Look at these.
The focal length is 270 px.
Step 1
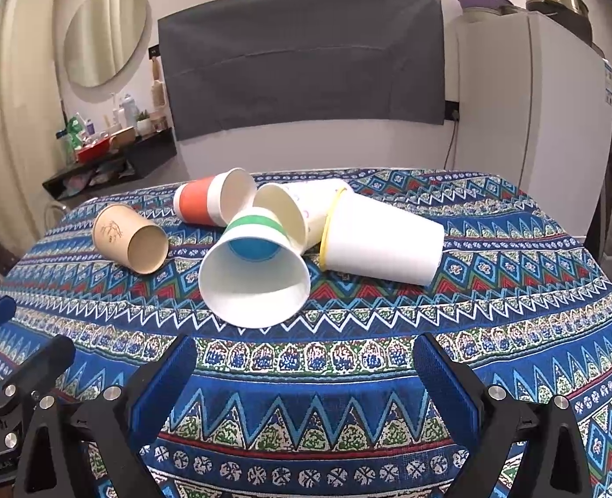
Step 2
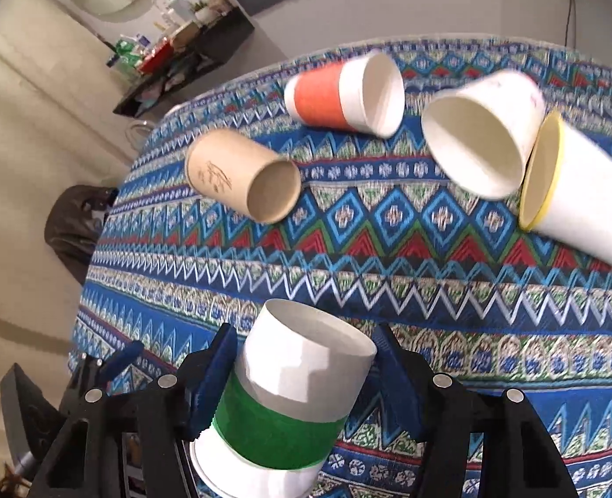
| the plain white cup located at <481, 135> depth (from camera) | 12.7 centimetres |
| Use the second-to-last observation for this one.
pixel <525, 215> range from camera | 29.1 centimetres |
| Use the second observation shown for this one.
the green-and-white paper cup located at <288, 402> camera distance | 8.6 centimetres |
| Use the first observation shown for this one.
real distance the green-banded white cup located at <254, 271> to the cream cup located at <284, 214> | 5.6 centimetres |
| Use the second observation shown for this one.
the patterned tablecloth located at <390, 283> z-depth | 16.2 centimetres |
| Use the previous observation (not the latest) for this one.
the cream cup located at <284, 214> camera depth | 23.6 centimetres |
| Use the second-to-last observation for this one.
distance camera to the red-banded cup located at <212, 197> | 27.5 centimetres |
